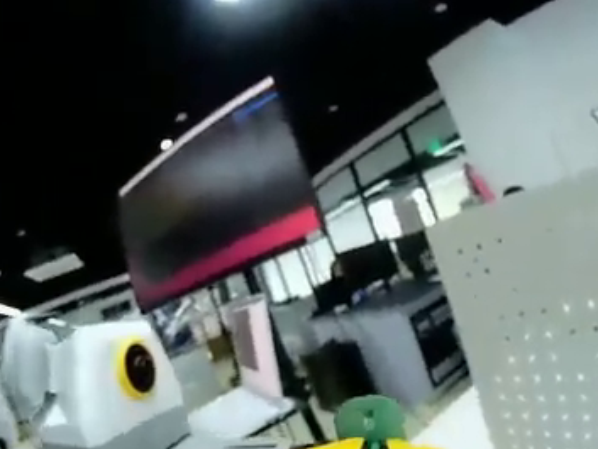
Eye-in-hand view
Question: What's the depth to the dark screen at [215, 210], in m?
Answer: approx. 0.76 meters

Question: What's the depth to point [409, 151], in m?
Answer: approx. 4.13 meters

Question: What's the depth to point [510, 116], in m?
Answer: approx. 2.34 meters

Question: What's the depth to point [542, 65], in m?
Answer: approx. 2.13 meters

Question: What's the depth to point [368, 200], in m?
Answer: approx. 4.86 meters

